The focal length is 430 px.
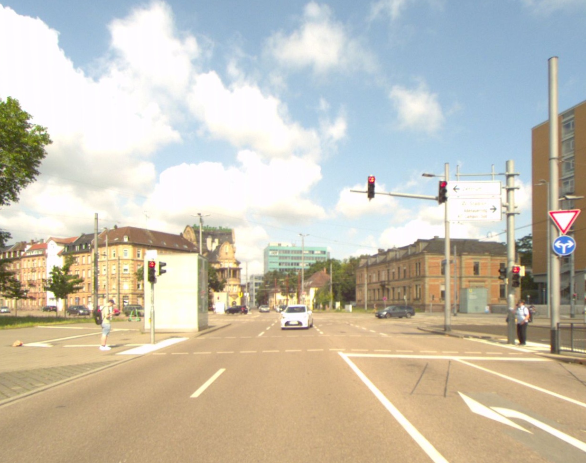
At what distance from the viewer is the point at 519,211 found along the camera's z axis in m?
14.7

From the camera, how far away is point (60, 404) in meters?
7.04

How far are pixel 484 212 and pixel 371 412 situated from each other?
1058 cm

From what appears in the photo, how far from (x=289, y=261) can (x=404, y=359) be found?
28707 mm

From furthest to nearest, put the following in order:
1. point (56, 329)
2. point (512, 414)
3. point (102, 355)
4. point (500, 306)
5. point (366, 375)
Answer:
point (500, 306)
point (56, 329)
point (102, 355)
point (366, 375)
point (512, 414)

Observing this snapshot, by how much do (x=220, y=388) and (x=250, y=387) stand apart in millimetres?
574

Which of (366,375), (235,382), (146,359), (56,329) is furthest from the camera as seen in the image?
(56,329)

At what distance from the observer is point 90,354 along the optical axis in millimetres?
14304

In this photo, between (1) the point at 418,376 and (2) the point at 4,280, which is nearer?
(1) the point at 418,376

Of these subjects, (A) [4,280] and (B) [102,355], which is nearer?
(B) [102,355]

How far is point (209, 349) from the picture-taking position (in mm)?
14957

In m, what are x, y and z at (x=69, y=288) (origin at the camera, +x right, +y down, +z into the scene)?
(-17.97, 4.69, 34.40)

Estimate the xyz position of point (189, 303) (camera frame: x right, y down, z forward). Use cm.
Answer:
(-544, 383, 2226)

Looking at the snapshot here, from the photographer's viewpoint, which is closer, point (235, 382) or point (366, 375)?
point (235, 382)

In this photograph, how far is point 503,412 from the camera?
6280 millimetres

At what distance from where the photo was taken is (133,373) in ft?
33.3

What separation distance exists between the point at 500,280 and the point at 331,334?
2694 inches

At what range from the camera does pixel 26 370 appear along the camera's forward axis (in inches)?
428

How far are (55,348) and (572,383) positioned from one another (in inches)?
674

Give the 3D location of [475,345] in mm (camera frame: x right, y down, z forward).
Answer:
(7101, 4451, 16255)

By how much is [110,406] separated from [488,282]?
80790 mm

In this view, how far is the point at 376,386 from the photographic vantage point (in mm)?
8021

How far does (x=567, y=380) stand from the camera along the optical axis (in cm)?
902
